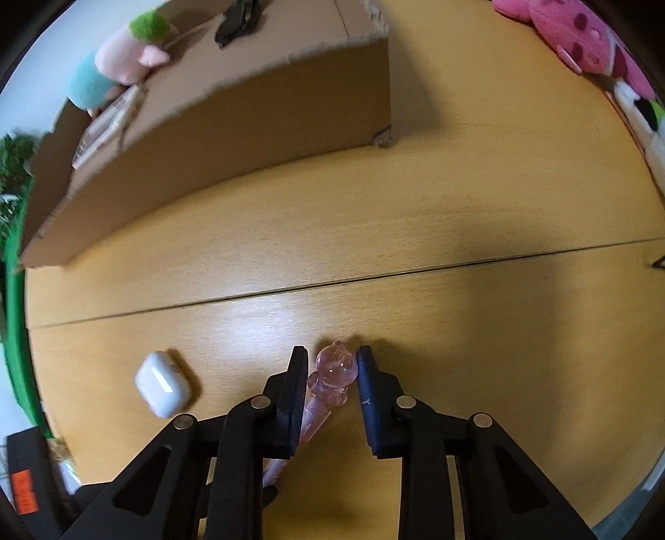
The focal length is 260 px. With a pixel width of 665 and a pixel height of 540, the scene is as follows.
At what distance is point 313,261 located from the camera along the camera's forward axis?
136mm

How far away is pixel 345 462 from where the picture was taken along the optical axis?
123 mm

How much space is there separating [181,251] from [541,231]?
233 millimetres

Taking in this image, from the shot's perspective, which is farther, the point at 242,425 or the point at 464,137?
the point at 464,137

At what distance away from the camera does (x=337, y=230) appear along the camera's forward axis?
0.446 feet

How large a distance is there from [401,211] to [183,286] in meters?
0.142

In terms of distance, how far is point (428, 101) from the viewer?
0.134 metres

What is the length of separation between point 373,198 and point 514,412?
0.155 metres

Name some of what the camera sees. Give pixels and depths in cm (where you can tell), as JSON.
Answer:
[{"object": "pink plush", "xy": [582, 37]}, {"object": "figure cap", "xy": [334, 371], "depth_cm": 11.2}, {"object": "plush toy", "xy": [121, 62]}, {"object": "white plush", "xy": [640, 121]}, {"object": "clear phone case", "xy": [106, 124]}, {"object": "cardboard box", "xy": [258, 121]}]

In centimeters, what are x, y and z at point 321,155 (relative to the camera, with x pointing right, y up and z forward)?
(-0.7, 7.5, 14.1)

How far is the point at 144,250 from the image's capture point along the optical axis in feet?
0.522

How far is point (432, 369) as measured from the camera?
122 mm

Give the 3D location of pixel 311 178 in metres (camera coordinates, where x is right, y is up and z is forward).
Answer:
(-0.012, 0.059, 0.141)

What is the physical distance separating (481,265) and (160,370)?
211 mm

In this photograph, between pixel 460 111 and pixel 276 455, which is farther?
pixel 460 111

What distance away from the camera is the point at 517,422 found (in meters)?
0.109

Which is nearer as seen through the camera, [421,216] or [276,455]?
[276,455]

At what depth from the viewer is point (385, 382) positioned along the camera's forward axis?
0.291 ft
